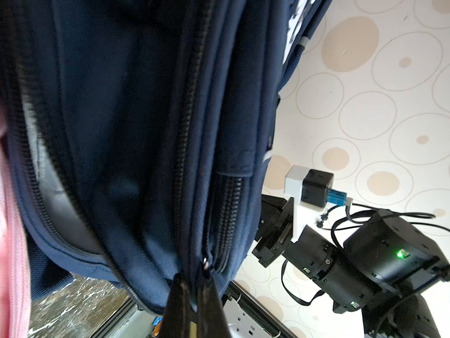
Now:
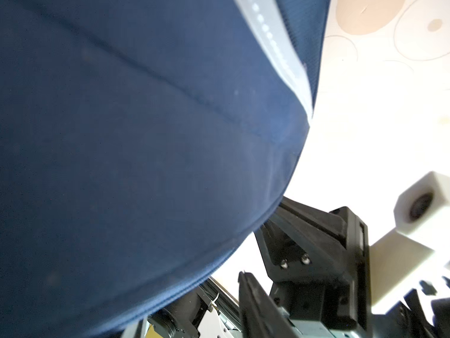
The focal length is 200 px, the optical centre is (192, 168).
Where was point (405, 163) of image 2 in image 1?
[395, 176]
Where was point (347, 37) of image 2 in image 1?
[334, 73]
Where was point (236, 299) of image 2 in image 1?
[256, 300]
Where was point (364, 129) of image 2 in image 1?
[355, 149]
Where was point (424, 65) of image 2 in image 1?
[400, 95]
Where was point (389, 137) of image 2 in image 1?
[378, 154]
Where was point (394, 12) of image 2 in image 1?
[370, 53]
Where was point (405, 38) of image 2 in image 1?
[382, 73]
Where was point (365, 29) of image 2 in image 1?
[347, 67]
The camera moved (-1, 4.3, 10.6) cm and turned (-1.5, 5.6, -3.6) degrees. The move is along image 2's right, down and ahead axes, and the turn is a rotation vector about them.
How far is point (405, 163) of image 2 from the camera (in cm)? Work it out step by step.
Match in image 1: (395, 176)
Lens distortion: small
Corrected for the turn = (395, 176) rotated by (1.5, -5.6, 3.6) degrees = (358, 181)
Parallax in x = 358 - 405 = -47 px
Pixels from centre = 358 - 192 = 166 px
Depth = (focal length · move right - pixels from centre · move ahead) / parallax = (200 · (-1) - 166 · 10.6) / (-47) = (-200 - 1759.6) / (-47) = -1959.6 / (-47) = 41.7 cm
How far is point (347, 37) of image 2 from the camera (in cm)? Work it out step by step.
Match in image 1: (334, 73)
Lens distortion: small, but non-square pixels can throw off triangulation
Estimated depth ≈ 41.1 cm
